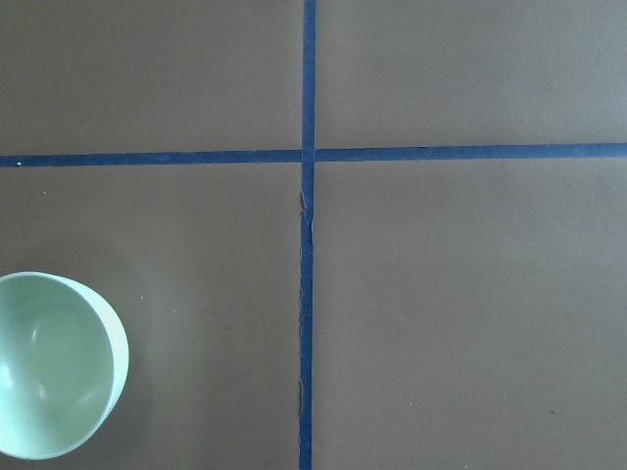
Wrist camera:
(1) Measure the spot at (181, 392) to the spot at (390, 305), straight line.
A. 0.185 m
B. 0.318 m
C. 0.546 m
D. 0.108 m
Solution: A.
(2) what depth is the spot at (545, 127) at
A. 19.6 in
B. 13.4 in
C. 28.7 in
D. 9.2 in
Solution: B.
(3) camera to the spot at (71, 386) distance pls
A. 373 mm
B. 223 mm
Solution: A.
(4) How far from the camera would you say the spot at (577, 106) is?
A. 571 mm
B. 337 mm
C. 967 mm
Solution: B.
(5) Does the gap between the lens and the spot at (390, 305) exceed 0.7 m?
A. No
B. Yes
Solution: A.
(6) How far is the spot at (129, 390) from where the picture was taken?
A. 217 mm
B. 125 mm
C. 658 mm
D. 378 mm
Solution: D.
